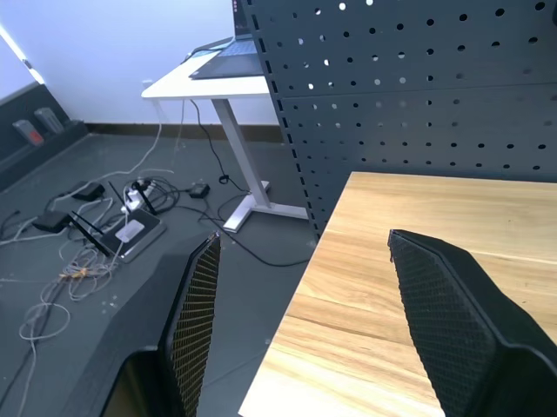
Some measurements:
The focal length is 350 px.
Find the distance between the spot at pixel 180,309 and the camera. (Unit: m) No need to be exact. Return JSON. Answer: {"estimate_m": 0.07}
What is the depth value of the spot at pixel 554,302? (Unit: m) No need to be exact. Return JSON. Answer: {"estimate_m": 0.25}
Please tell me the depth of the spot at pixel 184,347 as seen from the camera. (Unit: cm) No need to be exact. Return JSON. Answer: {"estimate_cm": 7}
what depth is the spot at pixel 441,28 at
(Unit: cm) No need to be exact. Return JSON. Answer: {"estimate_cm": 29}
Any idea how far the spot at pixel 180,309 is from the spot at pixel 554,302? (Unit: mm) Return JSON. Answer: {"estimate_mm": 299}
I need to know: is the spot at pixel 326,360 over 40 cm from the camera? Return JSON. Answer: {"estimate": false}
